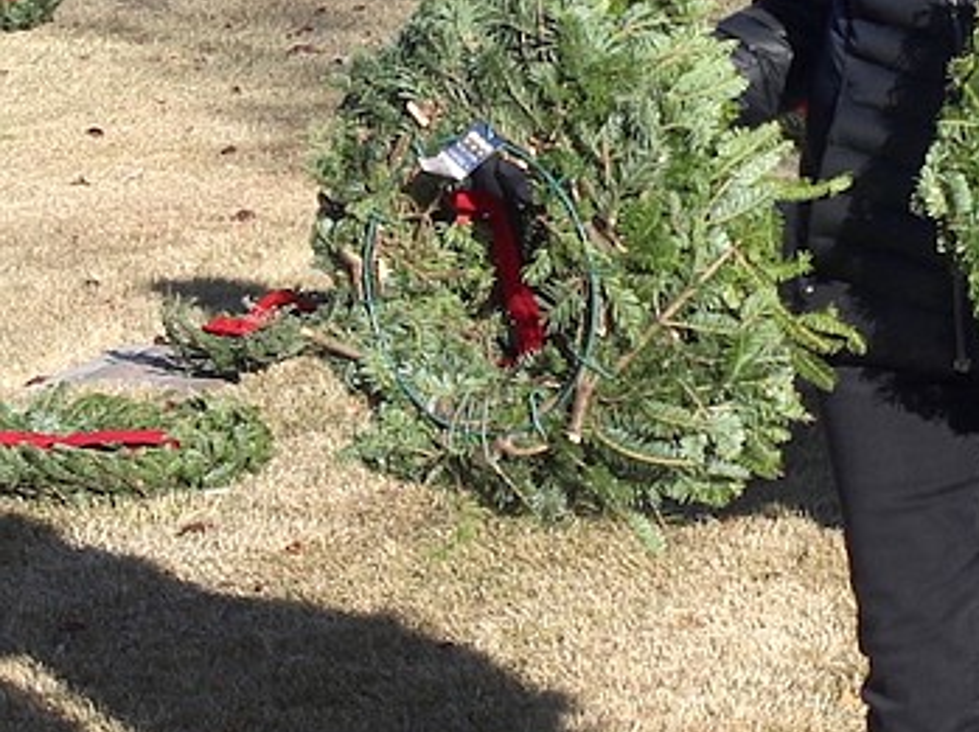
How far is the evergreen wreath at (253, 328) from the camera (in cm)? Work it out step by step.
Edges: (163, 336), (326, 306)
Actual size ≈ 38.5 cm
Size in pixels = sqrt((326 - 163)^2 + (336 - 306)^2) = 166 px
Focal length ≈ 3490 px
Distance = focal length * actual size / size in pixels = 3490 * 38.5 / 166 = 809.4 cm
